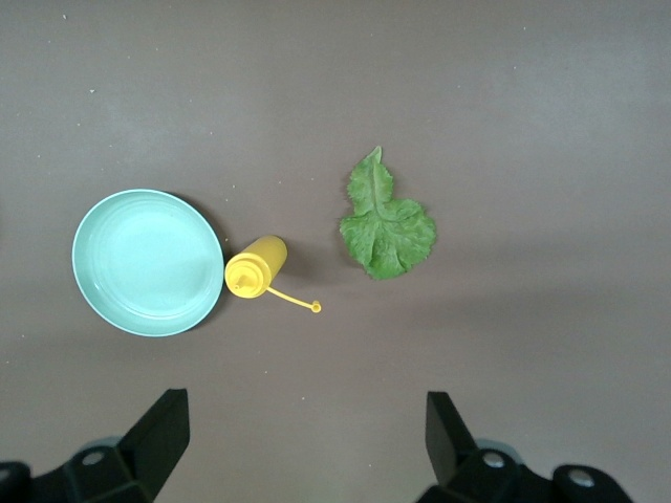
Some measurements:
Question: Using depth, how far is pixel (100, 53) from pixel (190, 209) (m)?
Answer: 0.221 meters.

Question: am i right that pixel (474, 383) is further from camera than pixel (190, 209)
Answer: Yes.

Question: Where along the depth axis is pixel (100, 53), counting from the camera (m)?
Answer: 0.499 meters.

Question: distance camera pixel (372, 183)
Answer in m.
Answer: 0.522 meters.

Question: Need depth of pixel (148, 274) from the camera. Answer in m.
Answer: 0.550 meters.

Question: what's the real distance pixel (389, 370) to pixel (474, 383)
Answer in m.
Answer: 0.127 meters.

